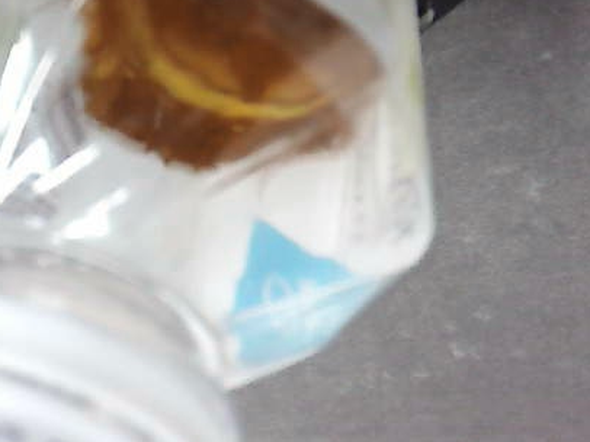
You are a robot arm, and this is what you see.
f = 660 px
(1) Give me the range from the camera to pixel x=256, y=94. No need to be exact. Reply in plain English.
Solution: From the lens, pixel x=256, y=94 is about 0.20 meters away.
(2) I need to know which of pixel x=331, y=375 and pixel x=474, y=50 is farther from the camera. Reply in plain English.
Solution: Checking pixel x=331, y=375 against pixel x=474, y=50, the farther from the camera turns out to be pixel x=331, y=375.
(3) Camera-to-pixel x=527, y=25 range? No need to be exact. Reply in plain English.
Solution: Relative to the camera, pixel x=527, y=25 sits at a depth of 0.23 meters.
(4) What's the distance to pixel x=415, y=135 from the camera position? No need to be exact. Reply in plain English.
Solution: Along the camera's viewing axis, pixel x=415, y=135 is 0.26 meters out.
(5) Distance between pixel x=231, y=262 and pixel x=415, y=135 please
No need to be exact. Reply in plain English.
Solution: Between pixel x=231, y=262 and pixel x=415, y=135, the distance is 0.11 meters.
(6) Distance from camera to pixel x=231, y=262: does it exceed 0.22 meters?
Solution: yes
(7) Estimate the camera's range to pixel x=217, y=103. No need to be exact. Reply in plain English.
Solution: From the viewpoint of this photo, pixel x=217, y=103 is 0.21 meters away.
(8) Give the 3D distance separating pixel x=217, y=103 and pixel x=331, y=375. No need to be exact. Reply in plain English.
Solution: From pixel x=217, y=103 to pixel x=331, y=375 it is 0.25 meters.
